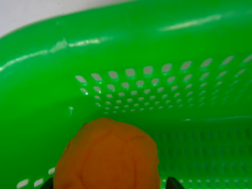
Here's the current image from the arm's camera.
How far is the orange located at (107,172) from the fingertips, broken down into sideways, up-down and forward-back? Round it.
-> Left by 0 cm, up by 2 cm and back by 1 cm.
